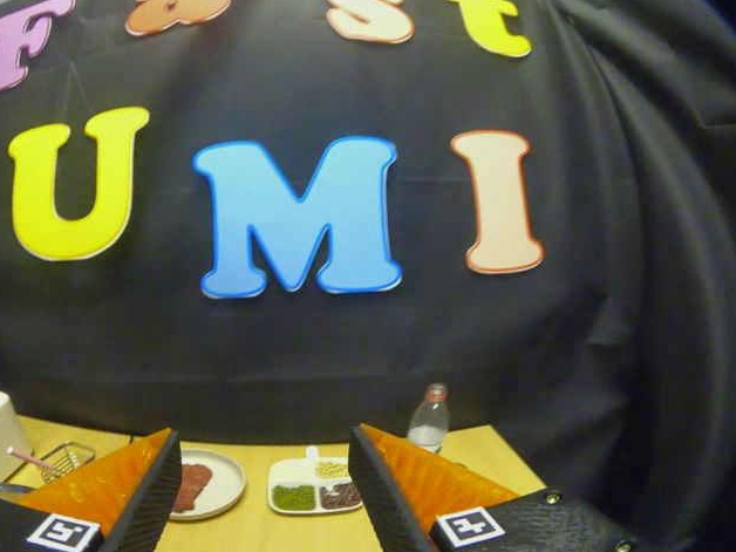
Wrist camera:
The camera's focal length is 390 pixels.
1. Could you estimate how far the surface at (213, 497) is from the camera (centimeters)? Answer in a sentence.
In this image, the depth of the surface at (213, 497) is roughly 47.4 centimetres.
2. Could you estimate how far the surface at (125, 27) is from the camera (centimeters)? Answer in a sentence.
In this image, the depth of the surface at (125, 27) is roughly 49.7 centimetres.
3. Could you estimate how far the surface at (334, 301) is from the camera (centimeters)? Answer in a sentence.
In this image, the depth of the surface at (334, 301) is roughly 64.4 centimetres.
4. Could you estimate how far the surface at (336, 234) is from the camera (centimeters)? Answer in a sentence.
In this image, the depth of the surface at (336, 234) is roughly 62.8 centimetres.
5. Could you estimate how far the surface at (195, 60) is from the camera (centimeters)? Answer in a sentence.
In this image, the depth of the surface at (195, 60) is roughly 54.0 centimetres.
